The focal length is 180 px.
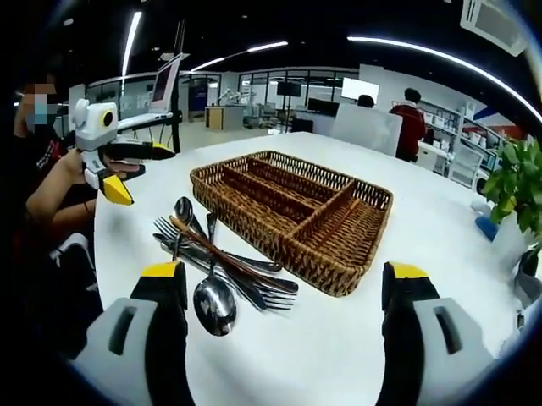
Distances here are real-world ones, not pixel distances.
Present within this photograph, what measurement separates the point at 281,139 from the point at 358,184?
0.641 m

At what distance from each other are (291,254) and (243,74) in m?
6.834

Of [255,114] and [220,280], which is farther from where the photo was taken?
[255,114]

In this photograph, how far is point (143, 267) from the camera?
176mm

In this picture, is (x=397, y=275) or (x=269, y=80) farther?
(x=269, y=80)

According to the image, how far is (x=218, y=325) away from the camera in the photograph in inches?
5.35

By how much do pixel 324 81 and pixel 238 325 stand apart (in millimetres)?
5727

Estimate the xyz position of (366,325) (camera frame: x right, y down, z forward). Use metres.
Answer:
(0.098, 0.153, 0.141)

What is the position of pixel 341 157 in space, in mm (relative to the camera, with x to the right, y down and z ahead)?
(266, -139, 732)

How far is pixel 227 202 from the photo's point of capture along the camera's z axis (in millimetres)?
261

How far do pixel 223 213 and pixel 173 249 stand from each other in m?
0.102

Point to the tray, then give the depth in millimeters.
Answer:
(332, 275), 174 millimeters

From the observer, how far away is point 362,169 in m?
0.632

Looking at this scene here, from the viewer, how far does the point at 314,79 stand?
15.309ft

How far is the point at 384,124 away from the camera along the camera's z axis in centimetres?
93.3

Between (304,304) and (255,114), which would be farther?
(255,114)

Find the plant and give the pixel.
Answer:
[512,182]

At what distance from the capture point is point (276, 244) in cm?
21.6

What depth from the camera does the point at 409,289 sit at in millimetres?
61
